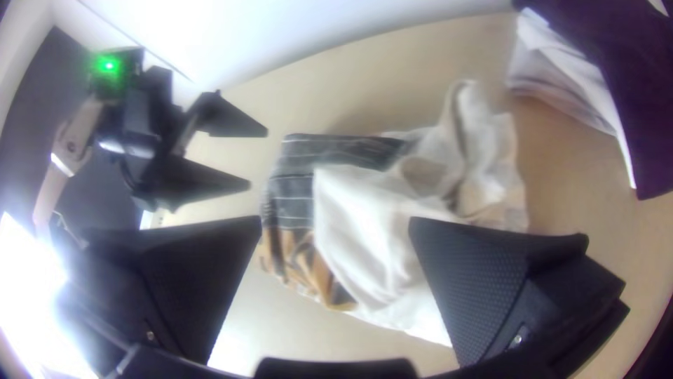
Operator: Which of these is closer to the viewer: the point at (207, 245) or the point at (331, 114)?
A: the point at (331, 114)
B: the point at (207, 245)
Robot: B
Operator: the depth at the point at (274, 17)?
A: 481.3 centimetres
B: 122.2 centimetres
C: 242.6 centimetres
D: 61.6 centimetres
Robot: D
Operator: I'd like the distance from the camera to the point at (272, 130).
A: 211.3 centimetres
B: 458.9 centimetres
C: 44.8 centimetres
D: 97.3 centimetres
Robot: C
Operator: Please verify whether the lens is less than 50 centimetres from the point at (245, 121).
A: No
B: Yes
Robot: B
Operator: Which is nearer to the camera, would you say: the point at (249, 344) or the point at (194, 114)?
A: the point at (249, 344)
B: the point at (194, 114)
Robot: B
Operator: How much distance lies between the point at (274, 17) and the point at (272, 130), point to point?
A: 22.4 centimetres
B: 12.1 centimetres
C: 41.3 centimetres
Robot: C
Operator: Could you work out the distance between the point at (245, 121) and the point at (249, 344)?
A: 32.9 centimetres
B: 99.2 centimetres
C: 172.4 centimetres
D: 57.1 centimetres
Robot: A
